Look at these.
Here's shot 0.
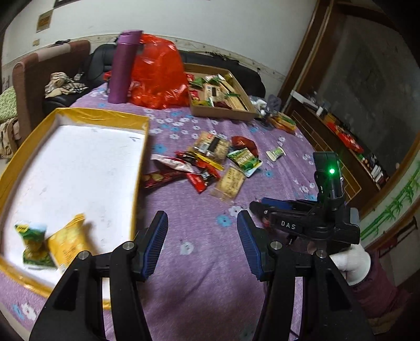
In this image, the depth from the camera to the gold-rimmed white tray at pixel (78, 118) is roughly 253 millimeters.
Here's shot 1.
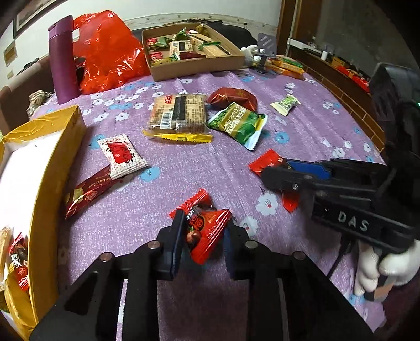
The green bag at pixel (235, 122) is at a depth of 182 millimeters.
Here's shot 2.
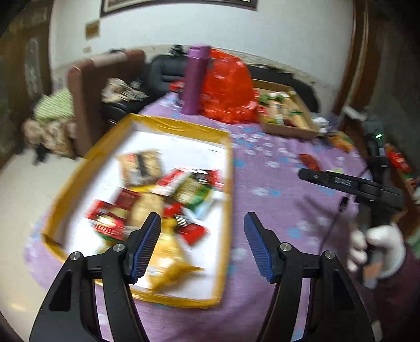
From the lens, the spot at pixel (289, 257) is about 63 millimeters away.
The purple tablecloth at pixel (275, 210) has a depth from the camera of 251 millimeters.
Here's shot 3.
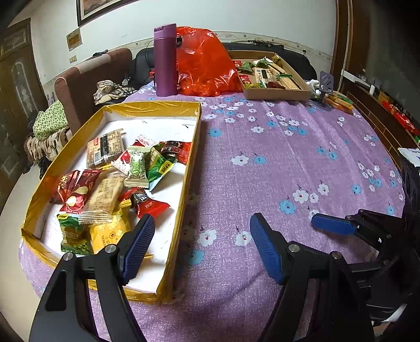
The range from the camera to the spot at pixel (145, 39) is 1239 millimeters.
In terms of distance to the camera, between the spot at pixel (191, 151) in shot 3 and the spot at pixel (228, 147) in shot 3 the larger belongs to the spot at pixel (228, 147) in shot 3.
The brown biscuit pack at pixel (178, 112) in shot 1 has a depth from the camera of 184 millimeters.
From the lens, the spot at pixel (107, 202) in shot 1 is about 130 millimeters away.
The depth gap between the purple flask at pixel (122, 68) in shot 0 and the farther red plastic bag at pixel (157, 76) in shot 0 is 50 millimeters.
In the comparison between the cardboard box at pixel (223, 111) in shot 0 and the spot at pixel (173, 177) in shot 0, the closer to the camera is the spot at pixel (173, 177) in shot 0.
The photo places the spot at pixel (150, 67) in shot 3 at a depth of 1272 millimeters.
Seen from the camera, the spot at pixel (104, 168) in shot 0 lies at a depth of 223 millimeters.
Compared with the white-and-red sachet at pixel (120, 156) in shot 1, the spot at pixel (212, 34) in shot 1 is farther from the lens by 204 millimeters.
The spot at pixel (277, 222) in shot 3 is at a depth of 170 millimeters.
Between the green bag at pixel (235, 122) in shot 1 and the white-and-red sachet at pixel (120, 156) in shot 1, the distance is 132 millimeters.
